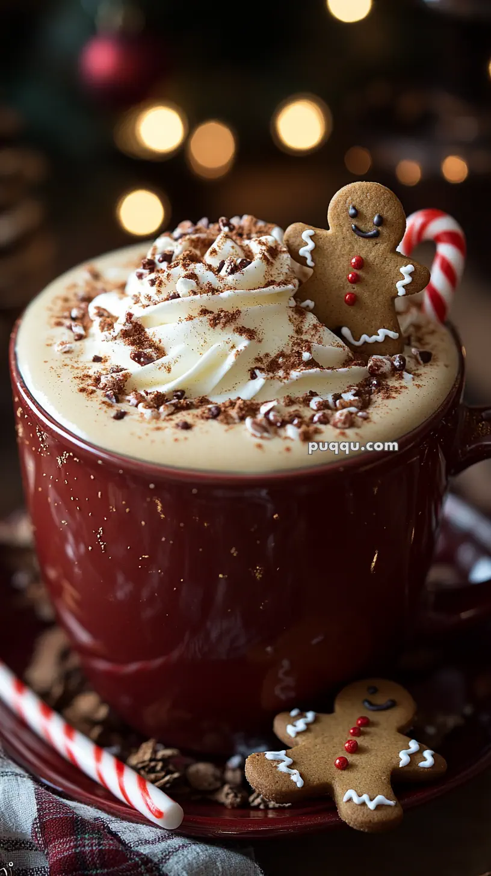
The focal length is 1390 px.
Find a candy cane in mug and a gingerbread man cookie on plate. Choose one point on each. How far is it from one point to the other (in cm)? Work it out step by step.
Candy cane in mug: pixel (442, 259), depth ≈ 35.1 cm
Gingerbread man cookie on plate: pixel (347, 755), depth ≈ 31.5 cm
Difference across the image ≈ 12.0 cm
Depth difference = 35.1 − 31.5 = 3.6 cm
Straight-line distance = √(difference across the image² + depth difference²) = √(12.0² + 3.6²) = 12.5 cm
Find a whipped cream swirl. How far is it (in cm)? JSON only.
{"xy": [219, 318], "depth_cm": 31.9}
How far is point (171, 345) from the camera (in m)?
0.320
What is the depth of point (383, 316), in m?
0.329
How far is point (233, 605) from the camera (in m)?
0.309
